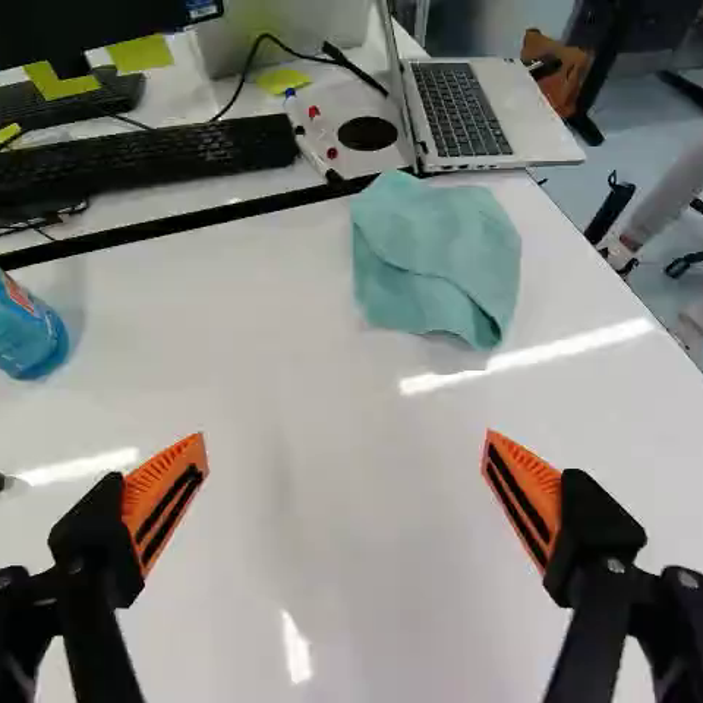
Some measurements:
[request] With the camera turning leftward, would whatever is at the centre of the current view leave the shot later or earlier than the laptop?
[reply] later
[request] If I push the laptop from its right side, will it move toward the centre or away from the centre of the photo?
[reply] toward the centre
